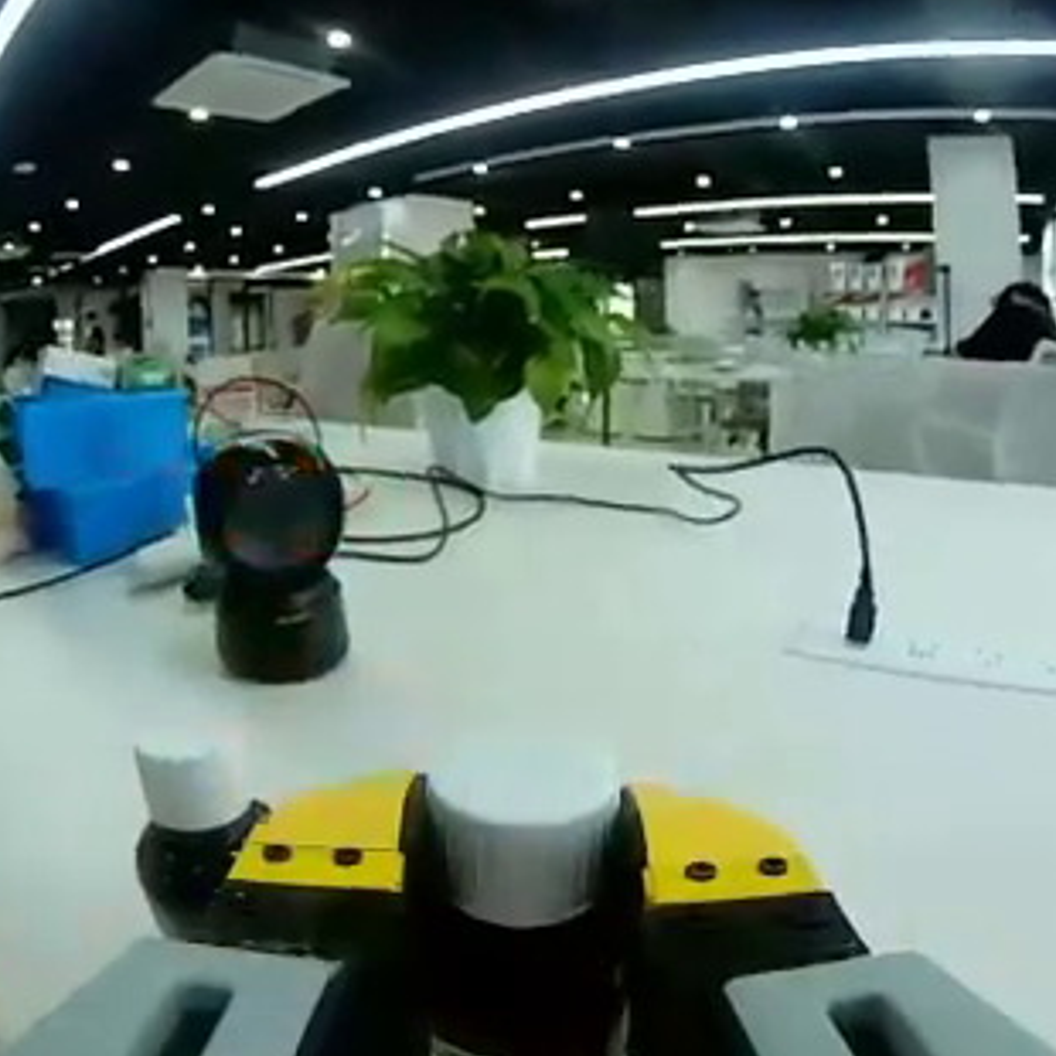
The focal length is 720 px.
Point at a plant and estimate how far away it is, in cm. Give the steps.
Pixel: (482, 321)
Edge pixels: (369, 336), (610, 314)
Size in the image = √((610 − 369)² + (336 − 314)²) = 242 px
Physical size ≈ 27.8 cm
Distance from the camera = focal length × physical size / size in the image = 720 × 27.8 / 242 = 82.7 cm
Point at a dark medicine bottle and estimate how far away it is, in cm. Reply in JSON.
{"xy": [526, 996], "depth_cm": 8.1}
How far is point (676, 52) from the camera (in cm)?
376.7
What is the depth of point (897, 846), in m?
0.221
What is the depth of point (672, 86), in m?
4.204
